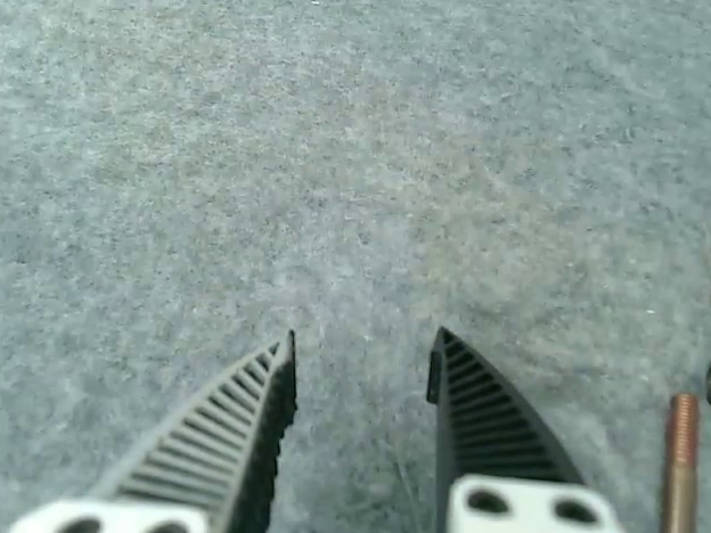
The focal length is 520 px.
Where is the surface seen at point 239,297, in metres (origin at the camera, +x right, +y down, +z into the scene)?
(-0.040, 0.011, 0.176)

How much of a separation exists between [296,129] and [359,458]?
126mm

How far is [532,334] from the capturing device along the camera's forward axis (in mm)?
191

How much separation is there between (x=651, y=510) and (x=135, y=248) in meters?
0.197

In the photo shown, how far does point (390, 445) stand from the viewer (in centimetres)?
16.9

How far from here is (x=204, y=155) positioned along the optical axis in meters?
0.196

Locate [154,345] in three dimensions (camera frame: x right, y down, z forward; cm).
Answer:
(-6.5, 2.6, 16.7)

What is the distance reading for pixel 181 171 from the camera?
193mm

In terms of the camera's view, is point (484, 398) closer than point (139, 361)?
Yes

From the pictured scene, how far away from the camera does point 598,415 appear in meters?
0.185

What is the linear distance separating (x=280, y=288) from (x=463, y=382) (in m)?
0.089

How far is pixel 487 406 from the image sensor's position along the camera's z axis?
99mm

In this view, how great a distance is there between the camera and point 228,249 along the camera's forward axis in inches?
7.18

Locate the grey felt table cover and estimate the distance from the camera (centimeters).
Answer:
(333,142), 20.6 centimeters

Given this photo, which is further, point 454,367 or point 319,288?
point 319,288

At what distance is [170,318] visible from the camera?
0.171 metres

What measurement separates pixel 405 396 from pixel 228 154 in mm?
111
